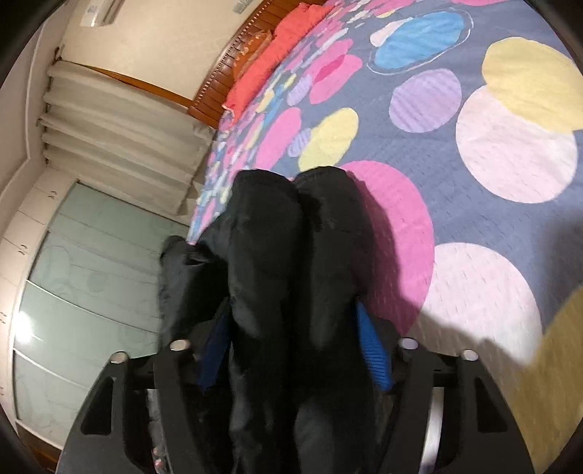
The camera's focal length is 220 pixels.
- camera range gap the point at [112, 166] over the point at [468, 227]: 147.9 centimeters
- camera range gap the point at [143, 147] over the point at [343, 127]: 132.3 centimeters
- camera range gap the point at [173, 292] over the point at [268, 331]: 3.2 centimeters
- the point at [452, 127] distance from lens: 10.8 centimeters
